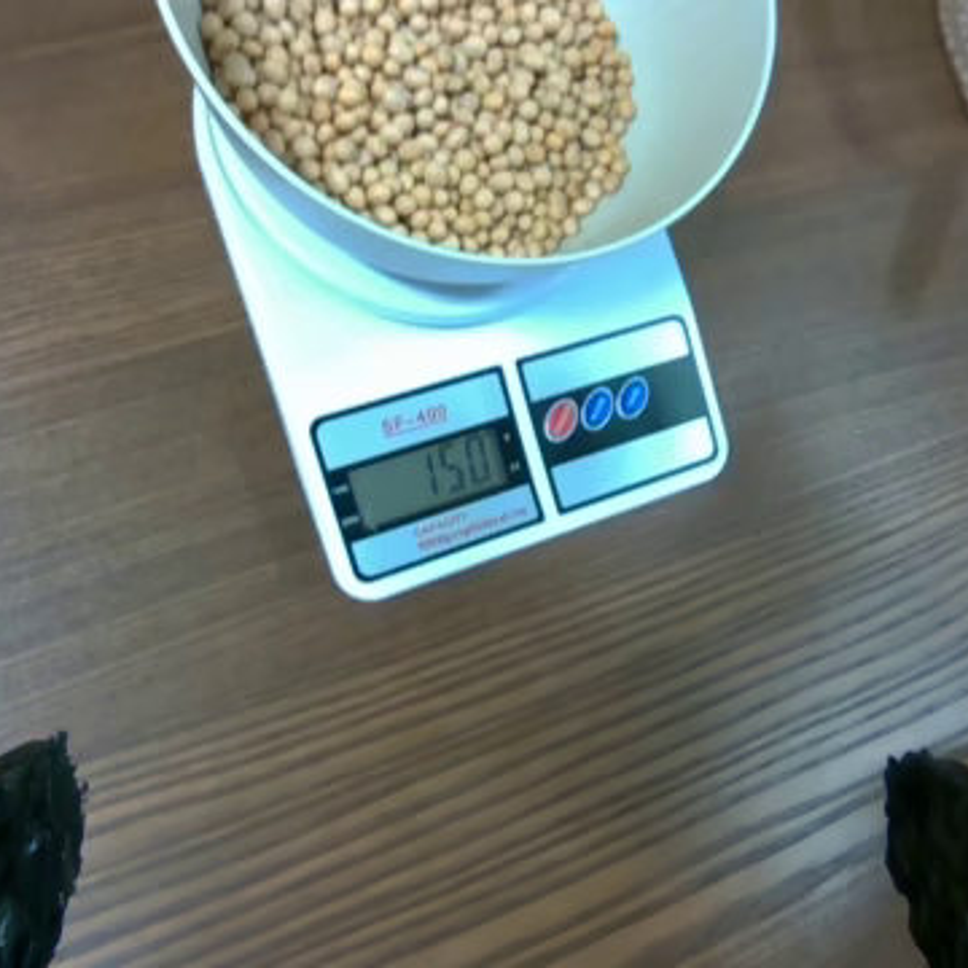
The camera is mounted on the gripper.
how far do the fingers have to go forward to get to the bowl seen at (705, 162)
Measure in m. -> 0.187 m
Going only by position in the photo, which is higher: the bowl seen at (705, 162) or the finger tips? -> the bowl seen at (705, 162)
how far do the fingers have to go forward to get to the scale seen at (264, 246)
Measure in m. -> 0.209 m
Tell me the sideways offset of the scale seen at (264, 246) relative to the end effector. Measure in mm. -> 76 mm to the left
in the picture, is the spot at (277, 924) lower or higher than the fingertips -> lower
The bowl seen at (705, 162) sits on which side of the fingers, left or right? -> right
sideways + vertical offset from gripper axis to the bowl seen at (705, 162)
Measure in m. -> 0.056 m to the right, then 0.046 m up
